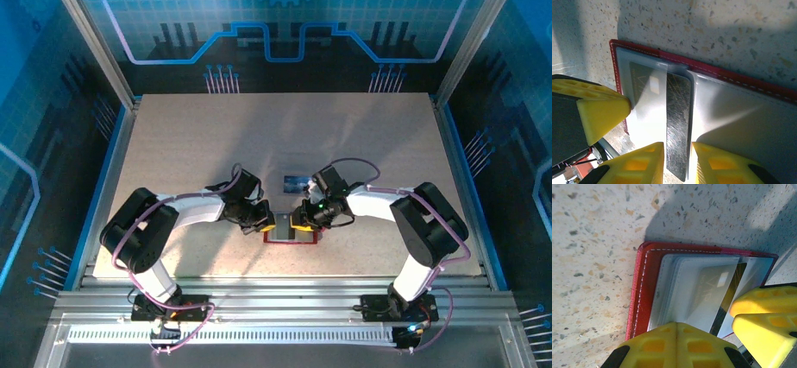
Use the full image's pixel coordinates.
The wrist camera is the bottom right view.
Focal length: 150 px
shift to point the fingers at the red cover seen at (640, 295) (cm; use signs: + is left and down) = (2, -3)
